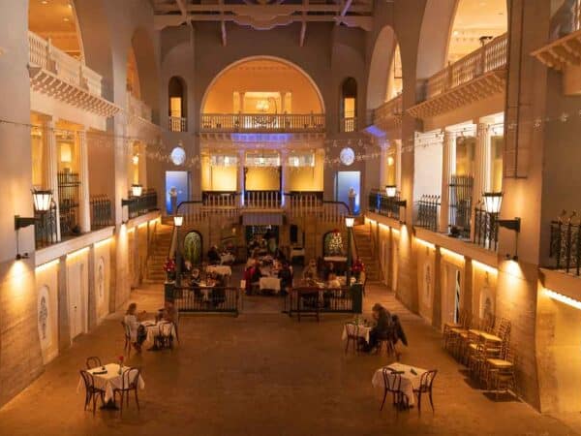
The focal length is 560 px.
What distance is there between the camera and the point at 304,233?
26.3m

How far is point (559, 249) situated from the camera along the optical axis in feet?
32.7

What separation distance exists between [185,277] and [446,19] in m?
12.7

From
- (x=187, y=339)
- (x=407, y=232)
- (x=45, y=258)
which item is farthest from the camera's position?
(x=407, y=232)

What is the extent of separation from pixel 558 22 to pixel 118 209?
13.3 m

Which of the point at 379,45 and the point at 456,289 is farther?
the point at 379,45

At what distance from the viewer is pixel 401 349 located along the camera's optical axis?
13968mm

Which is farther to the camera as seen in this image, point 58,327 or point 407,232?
point 407,232

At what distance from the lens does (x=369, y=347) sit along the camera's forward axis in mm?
13550

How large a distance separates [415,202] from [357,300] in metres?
3.65

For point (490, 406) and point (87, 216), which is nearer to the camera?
point (490, 406)

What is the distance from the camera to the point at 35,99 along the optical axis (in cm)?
1189

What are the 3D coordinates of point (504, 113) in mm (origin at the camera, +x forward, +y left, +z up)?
(11792, -4405, 2152)

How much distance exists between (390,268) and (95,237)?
37.2ft

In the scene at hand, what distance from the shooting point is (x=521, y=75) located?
35.0 feet

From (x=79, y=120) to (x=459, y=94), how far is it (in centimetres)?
974

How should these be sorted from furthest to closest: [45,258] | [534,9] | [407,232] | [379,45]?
[379,45] → [407,232] → [45,258] → [534,9]

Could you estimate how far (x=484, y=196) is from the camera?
37.5 ft

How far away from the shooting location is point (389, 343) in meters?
13.7

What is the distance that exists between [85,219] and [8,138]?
17.7 ft

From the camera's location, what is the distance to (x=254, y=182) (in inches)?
1298

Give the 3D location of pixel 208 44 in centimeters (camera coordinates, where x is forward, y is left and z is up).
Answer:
(2696, 398, 844)

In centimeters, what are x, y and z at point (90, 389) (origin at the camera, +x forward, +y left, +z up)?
(983, 358, -308)
